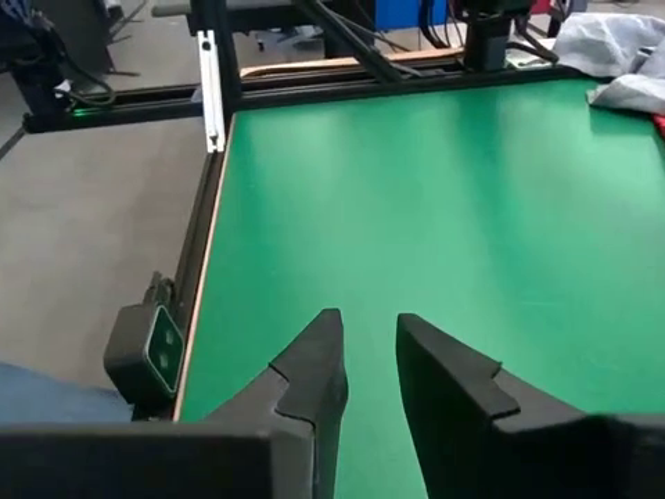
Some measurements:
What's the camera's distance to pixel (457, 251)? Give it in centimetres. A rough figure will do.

About 38 centimetres.

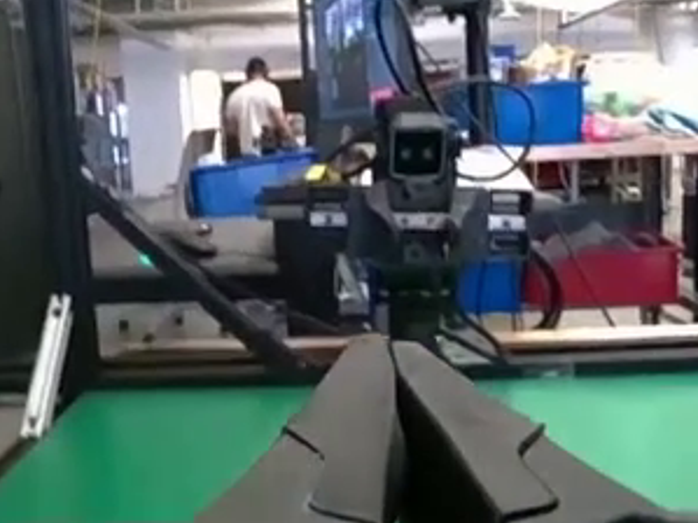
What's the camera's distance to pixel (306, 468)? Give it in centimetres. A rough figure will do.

About 7 centimetres.

